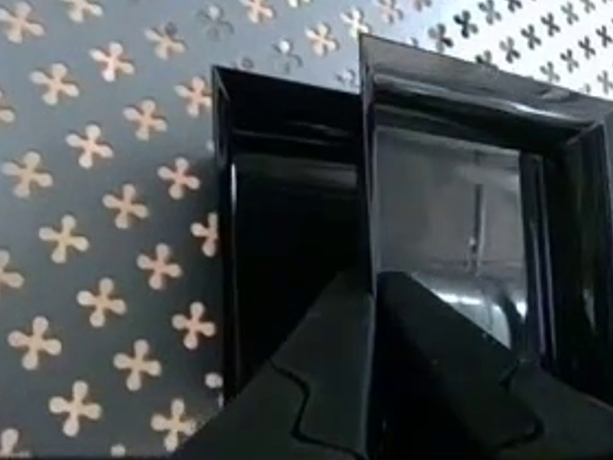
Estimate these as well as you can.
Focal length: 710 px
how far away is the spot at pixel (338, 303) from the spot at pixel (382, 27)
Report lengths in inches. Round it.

4

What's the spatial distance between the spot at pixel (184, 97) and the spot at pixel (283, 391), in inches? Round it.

3

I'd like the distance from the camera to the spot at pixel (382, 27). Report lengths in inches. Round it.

6

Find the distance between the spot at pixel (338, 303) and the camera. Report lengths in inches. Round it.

4

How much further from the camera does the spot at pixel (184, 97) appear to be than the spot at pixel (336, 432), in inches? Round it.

3

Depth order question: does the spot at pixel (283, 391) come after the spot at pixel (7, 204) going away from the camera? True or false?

false

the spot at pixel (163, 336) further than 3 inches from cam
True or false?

true

